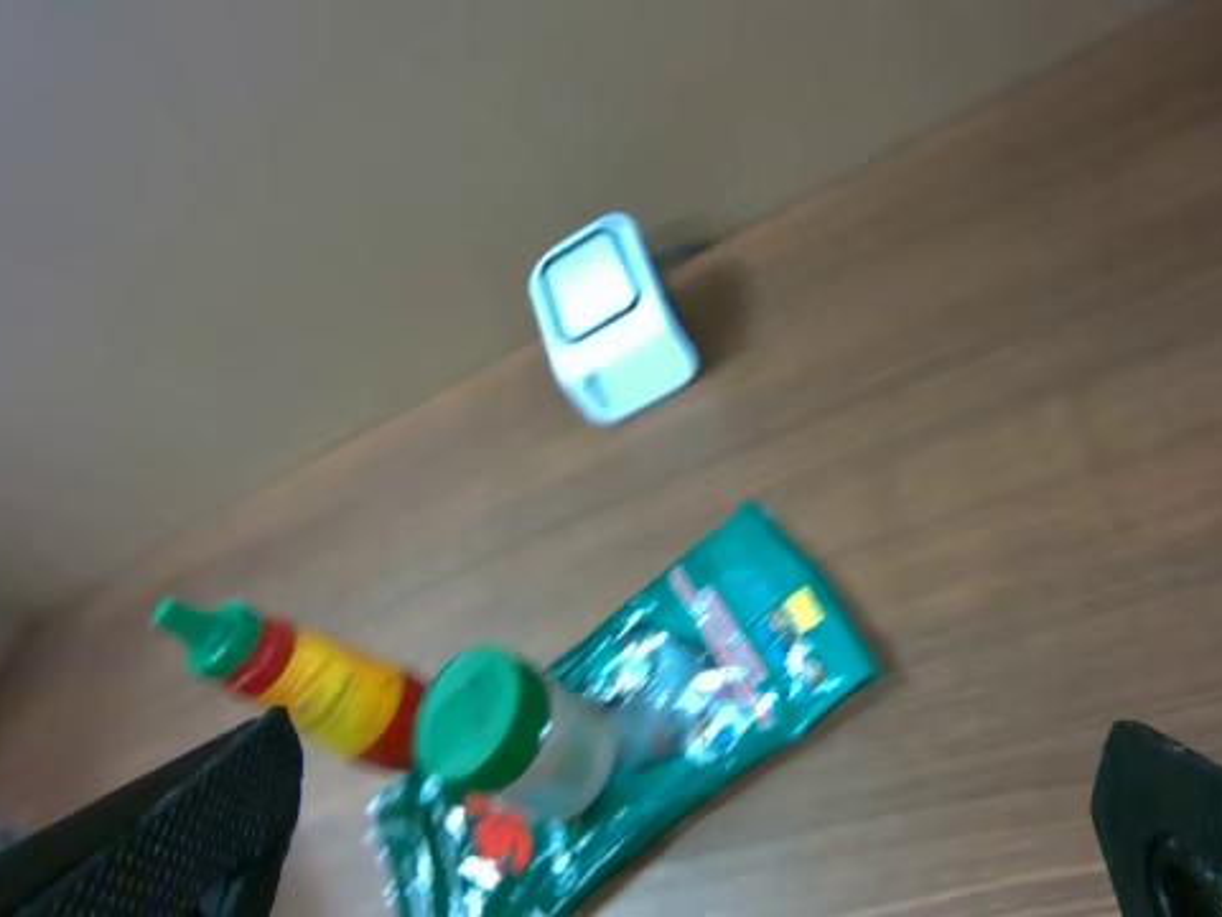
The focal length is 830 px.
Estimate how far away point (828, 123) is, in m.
0.614
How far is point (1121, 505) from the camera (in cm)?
38.2
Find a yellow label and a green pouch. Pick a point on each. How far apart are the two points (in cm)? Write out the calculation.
Yellow label: at (339, 689), depth ≈ 45.3 cm
Green pouch: at (742, 607), depth ≈ 43.3 cm
Offset in the image plane ≈ 22.6 cm
Depth offset = 45.3 - 43.3 = 2.0 cm
Distance = √(offset in the image plane² + depth offset²) = √(22.6² + 2.0²) = 22.7 cm
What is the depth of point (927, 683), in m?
0.380
